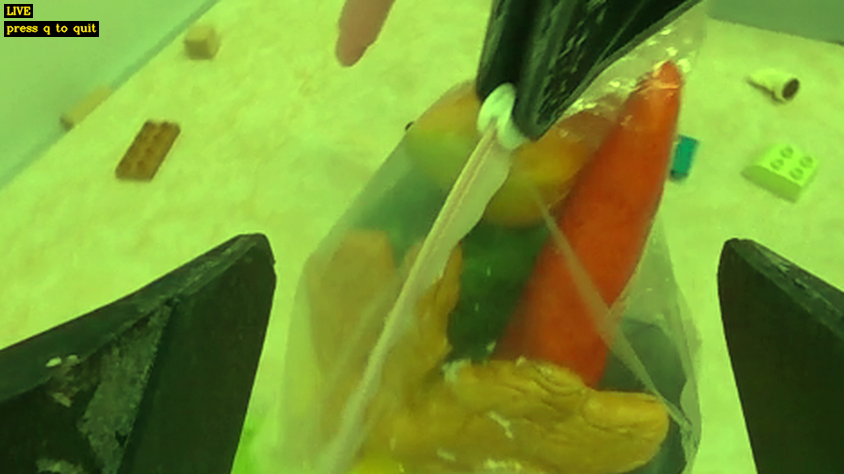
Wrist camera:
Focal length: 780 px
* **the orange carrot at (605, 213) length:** 97 millimetres
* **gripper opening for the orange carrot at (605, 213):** 30 millimetres
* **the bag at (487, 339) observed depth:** 264 millimetres
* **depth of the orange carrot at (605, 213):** 244 millimetres
